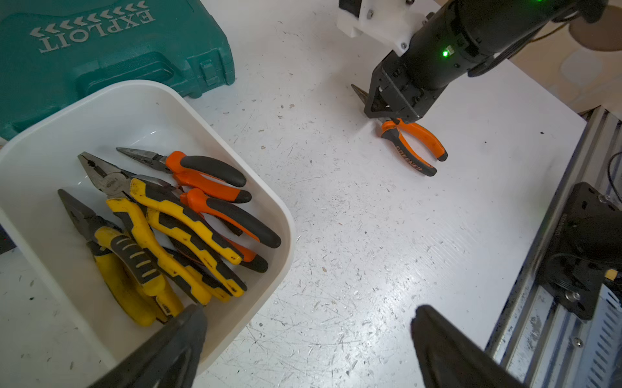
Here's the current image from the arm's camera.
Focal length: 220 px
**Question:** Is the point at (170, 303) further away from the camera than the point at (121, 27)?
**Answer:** Nope

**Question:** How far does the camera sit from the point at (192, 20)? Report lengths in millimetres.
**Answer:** The camera is 268 mm from the point at (192, 20).

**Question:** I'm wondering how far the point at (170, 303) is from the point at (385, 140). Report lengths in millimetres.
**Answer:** roughly 313 mm

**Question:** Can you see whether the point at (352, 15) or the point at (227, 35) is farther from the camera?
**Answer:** That would be the point at (227, 35).

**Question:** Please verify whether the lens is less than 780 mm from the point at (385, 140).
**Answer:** Yep

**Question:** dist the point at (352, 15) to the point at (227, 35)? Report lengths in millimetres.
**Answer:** They're about 213 mm apart.

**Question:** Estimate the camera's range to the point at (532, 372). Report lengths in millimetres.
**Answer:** 250 mm.

